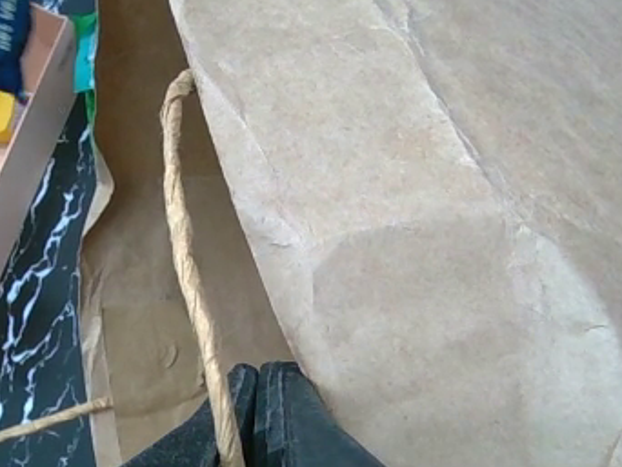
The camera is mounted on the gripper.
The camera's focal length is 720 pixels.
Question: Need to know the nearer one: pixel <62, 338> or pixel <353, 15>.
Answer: Pixel <353, 15>.

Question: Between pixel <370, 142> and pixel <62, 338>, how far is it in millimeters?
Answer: Around 466 millimetres.

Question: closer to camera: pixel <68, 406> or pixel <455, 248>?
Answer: Pixel <455, 248>.

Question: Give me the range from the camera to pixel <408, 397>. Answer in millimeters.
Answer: Around 138 millimetres.

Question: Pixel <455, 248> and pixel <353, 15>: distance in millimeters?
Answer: Around 66 millimetres.

